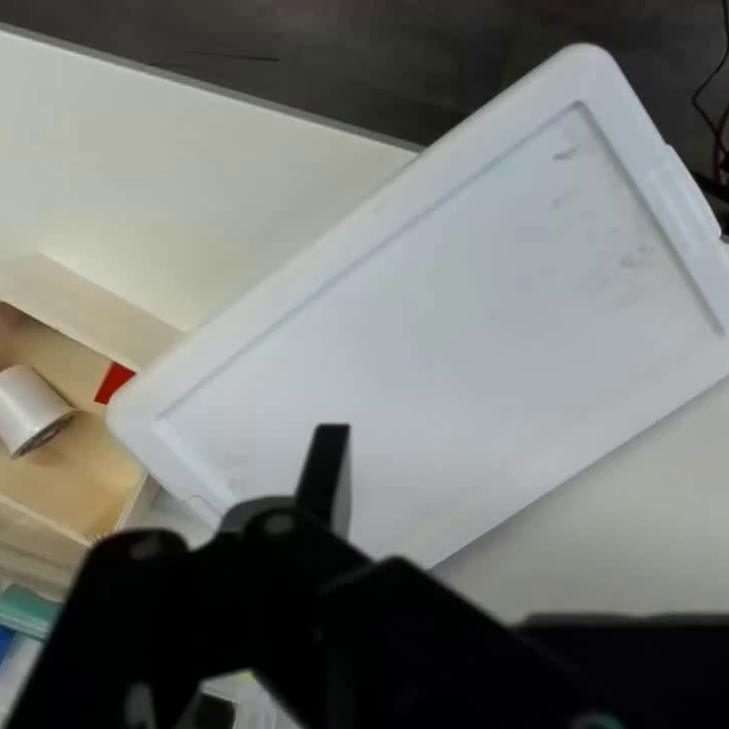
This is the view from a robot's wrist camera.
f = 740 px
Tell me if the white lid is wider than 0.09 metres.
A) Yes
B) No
A

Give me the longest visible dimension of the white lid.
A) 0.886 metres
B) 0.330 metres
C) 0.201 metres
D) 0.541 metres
B

